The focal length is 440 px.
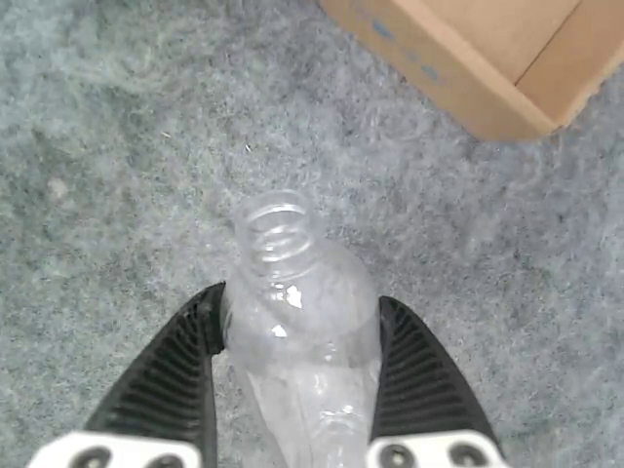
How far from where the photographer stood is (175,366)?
3.90 inches

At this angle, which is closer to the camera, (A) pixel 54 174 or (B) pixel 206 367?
(B) pixel 206 367

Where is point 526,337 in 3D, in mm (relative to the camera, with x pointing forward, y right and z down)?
(207, 96, 48)

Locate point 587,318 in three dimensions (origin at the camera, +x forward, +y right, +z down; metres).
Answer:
(0.206, 0.125, 0.039)

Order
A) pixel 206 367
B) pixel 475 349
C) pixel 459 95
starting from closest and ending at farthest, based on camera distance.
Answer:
pixel 206 367
pixel 459 95
pixel 475 349

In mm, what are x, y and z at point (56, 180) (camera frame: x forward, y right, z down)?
(178, -107, -22)

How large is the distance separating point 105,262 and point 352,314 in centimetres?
11.6

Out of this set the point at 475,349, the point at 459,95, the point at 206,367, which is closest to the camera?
the point at 206,367

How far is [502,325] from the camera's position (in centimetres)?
20.5

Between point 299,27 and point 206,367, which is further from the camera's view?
point 299,27

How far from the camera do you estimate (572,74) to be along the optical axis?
0.145 m

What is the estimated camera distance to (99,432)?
0.077 meters

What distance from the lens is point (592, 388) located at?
0.214 metres

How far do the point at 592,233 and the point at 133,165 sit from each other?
20.1 cm

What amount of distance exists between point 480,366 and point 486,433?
0.451ft

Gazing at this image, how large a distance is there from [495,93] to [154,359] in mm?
120

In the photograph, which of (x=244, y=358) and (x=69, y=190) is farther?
(x=69, y=190)

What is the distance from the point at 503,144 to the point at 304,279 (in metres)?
0.113

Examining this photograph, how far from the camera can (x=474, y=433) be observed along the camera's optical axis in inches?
3.18

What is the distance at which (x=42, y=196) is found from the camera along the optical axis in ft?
0.588

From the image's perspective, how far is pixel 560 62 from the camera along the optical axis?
157 millimetres

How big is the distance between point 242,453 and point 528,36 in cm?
22.1

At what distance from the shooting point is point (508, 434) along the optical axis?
0.711 feet
